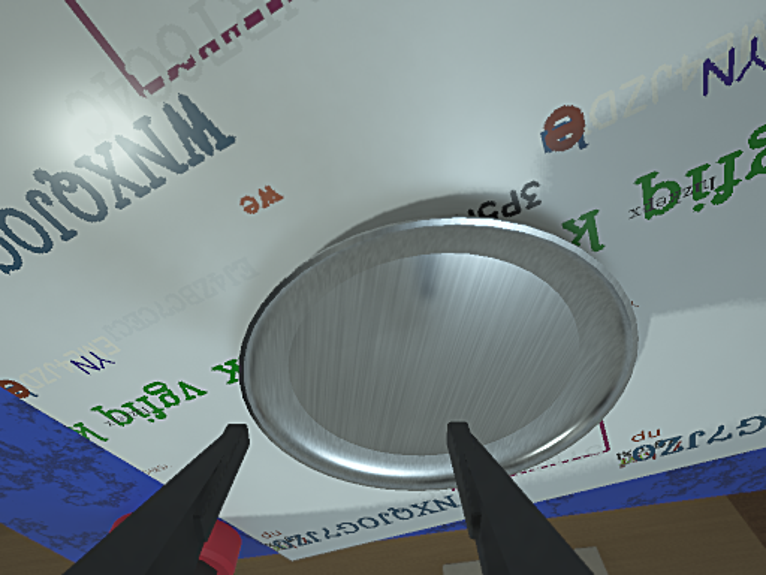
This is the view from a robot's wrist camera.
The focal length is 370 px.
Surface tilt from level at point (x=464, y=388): 0°
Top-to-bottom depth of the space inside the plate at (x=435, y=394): 1 cm
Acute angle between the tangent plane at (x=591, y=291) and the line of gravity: 66°
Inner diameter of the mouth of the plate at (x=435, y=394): 16 cm
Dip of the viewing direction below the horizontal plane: 55°
